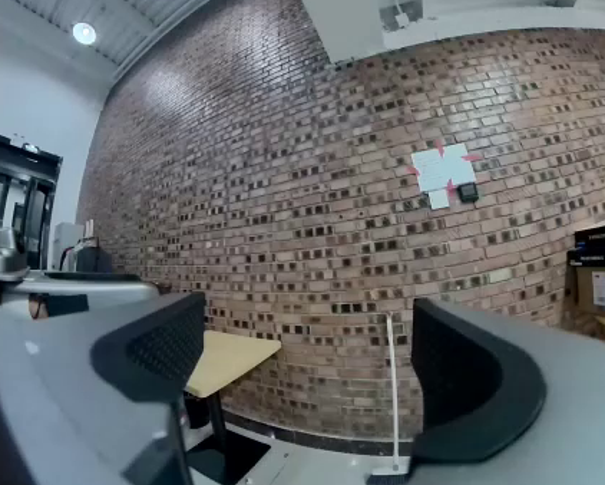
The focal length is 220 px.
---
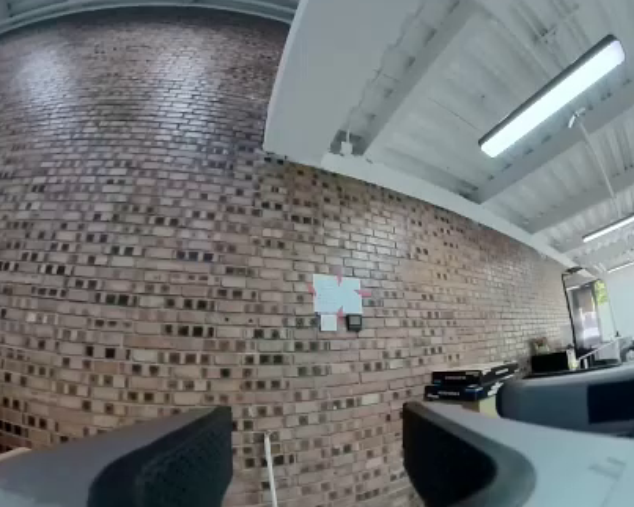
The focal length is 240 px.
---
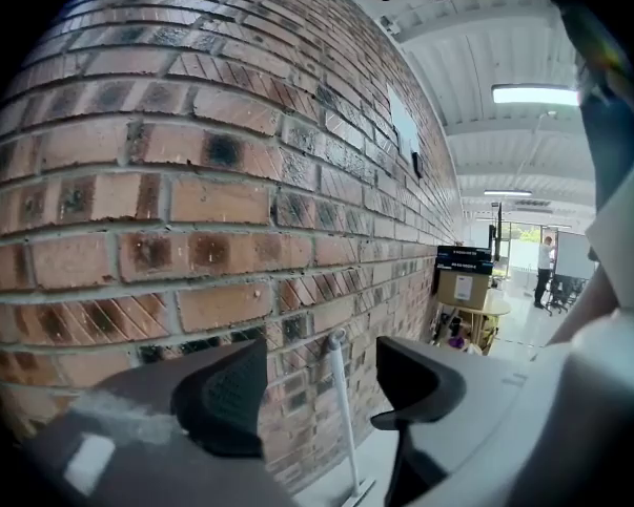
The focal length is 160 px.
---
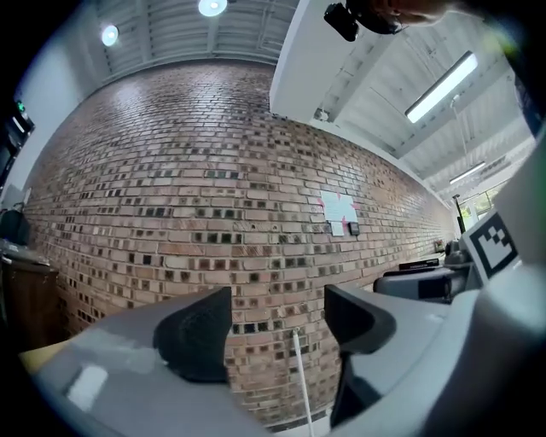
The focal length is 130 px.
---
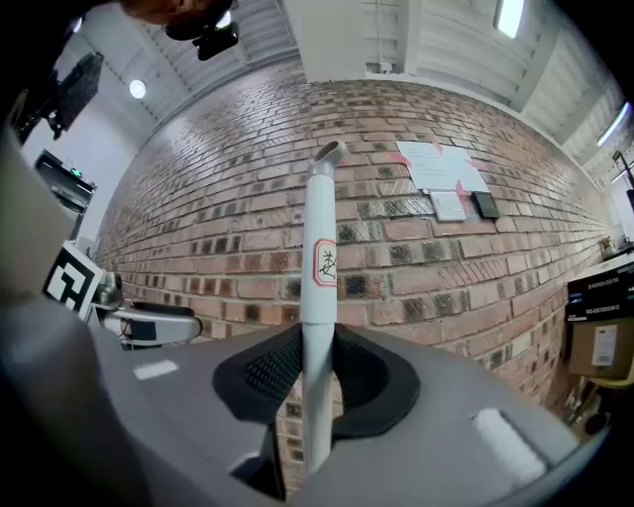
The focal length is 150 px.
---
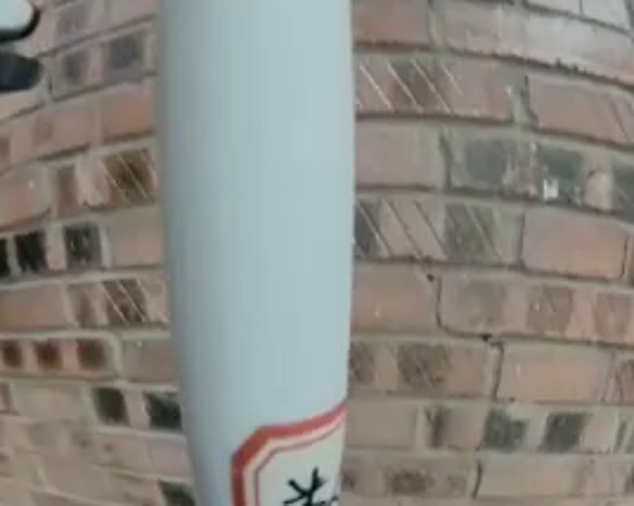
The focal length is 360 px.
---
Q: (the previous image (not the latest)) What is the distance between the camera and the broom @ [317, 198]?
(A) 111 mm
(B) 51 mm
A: (A) 111 mm
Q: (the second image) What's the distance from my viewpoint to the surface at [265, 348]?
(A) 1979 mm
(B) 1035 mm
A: (B) 1035 mm
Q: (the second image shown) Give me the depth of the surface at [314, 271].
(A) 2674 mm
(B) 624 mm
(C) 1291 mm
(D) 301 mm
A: (C) 1291 mm
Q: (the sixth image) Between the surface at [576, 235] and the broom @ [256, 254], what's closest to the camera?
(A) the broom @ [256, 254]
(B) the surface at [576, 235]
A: (A) the broom @ [256, 254]
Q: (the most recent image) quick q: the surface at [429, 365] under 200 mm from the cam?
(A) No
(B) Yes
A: (A) No
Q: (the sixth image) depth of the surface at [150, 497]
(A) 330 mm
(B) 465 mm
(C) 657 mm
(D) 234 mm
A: (A) 330 mm
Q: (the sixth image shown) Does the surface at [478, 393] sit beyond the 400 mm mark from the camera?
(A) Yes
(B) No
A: (B) No
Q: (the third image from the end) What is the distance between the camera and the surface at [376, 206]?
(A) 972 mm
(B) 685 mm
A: (A) 972 mm
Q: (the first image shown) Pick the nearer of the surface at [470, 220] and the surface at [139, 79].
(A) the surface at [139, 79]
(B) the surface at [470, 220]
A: (B) the surface at [470, 220]
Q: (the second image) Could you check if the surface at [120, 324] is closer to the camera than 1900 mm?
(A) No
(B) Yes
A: (B) Yes
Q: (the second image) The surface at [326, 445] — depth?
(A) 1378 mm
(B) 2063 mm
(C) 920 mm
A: (C) 920 mm
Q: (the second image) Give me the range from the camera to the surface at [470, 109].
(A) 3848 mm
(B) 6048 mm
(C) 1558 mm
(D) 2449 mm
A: (C) 1558 mm
